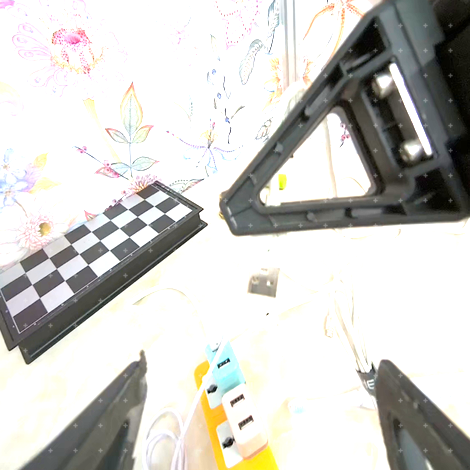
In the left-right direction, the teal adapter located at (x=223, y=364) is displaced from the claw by 3.7 centimeters left.
